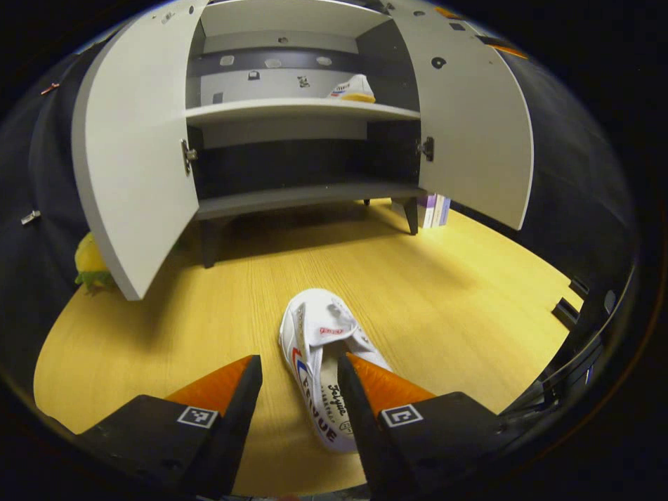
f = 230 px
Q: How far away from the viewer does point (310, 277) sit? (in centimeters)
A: roughly 36.8 centimeters
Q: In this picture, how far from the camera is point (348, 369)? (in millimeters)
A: roughly 128 millimeters
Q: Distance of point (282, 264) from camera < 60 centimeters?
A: yes
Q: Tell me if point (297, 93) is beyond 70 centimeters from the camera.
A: no
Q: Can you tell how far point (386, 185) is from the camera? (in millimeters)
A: roughly 457 millimeters
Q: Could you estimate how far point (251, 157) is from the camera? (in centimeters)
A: roughly 53.8 centimeters
